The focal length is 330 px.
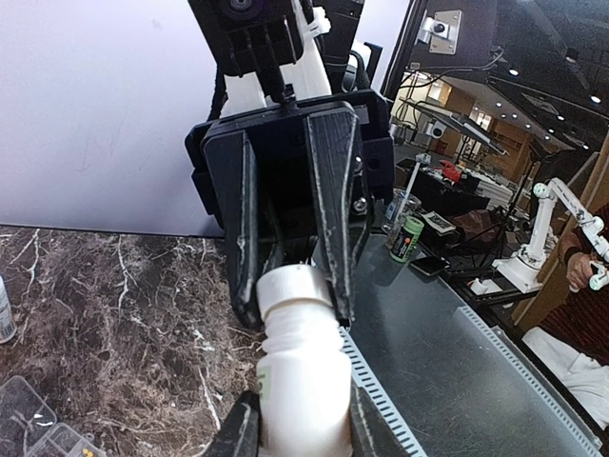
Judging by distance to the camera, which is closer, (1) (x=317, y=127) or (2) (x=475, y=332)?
(1) (x=317, y=127)

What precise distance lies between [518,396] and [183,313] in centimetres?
60.5

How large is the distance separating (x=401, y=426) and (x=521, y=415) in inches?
10.48

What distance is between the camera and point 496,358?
0.542m

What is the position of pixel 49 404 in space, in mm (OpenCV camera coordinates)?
(-272, 192, 252)

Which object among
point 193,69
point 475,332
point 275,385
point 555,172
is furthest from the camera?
point 555,172

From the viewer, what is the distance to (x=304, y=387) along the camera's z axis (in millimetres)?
74

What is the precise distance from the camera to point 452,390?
0.444 meters

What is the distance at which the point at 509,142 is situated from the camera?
13.718ft

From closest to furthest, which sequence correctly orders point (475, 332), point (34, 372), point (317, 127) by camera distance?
point (317, 127), point (34, 372), point (475, 332)

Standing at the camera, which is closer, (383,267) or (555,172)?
(383,267)

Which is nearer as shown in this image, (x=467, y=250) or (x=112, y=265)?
(x=112, y=265)

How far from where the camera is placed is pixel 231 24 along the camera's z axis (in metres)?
0.101

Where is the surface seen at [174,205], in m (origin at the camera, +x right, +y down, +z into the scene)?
(-0.257, -0.052, 0.656)

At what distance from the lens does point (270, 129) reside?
0.136 meters

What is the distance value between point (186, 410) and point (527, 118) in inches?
225.58

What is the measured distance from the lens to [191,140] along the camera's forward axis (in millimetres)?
155

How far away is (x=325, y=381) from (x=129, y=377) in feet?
1.169

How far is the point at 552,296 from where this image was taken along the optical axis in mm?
1832

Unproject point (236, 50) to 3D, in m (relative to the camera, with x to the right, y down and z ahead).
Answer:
(-0.023, -0.067, 0.109)

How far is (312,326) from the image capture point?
85 millimetres

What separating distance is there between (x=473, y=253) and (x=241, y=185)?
368.7 centimetres

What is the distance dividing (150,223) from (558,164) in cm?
279.3
